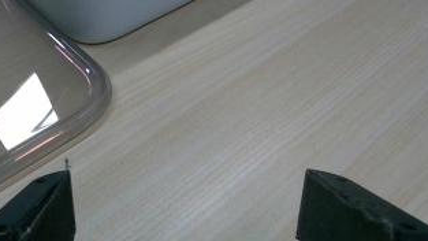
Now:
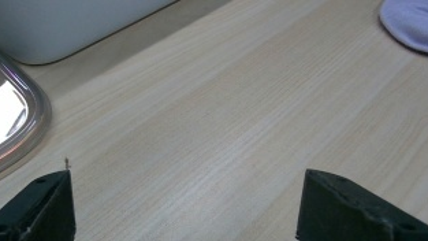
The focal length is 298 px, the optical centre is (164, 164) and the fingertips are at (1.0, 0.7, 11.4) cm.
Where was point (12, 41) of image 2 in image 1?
[70, 20]
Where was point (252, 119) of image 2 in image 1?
[304, 105]
